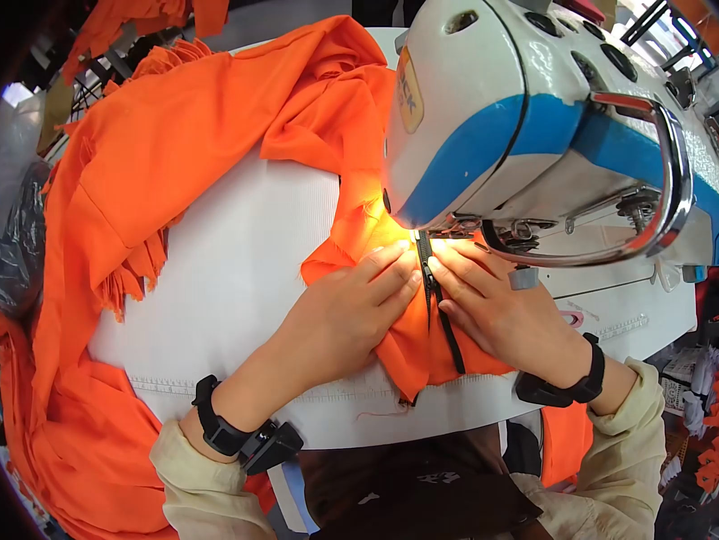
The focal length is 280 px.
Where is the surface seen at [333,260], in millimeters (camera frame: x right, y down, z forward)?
(-22, -8, 236)

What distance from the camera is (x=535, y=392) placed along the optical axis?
206mm

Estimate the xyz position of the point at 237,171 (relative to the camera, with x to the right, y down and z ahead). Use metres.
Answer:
(-0.137, -0.109, 0.272)

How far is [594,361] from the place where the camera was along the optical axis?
165mm

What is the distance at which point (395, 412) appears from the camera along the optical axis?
24.1 cm

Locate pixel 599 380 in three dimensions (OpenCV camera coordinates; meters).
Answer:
(0.209, 0.096, 0.159)

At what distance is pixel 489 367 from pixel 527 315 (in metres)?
0.07

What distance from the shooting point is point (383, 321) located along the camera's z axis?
0.20 metres

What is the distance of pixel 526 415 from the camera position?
0.48m

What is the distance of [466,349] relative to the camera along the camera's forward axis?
0.766 feet

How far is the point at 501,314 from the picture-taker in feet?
0.63

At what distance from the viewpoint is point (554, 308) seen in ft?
0.61

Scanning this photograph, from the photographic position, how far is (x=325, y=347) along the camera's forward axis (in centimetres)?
19.1
